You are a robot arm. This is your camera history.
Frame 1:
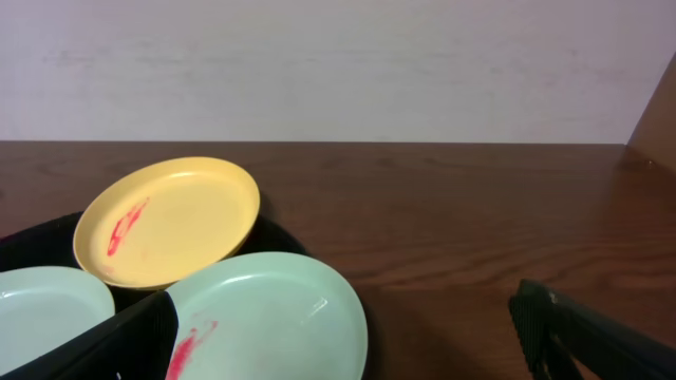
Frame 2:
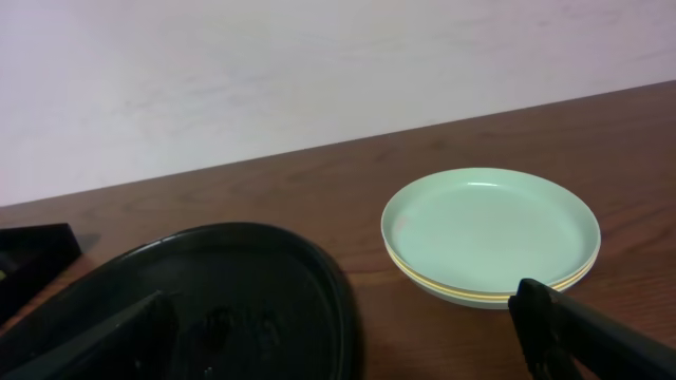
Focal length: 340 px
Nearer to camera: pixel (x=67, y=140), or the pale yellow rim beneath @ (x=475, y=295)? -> pale yellow rim beneath @ (x=475, y=295)
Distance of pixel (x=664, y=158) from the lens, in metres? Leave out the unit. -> 0.383
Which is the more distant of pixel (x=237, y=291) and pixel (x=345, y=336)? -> pixel (x=237, y=291)
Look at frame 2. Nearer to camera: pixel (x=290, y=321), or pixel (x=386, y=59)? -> pixel (x=290, y=321)
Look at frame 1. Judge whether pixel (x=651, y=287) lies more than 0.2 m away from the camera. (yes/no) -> Yes
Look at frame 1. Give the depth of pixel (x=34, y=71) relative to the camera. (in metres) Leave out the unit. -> 0.548
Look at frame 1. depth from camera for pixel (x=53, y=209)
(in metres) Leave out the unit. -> 0.423
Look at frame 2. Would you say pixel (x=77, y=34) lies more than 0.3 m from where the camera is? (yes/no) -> Yes
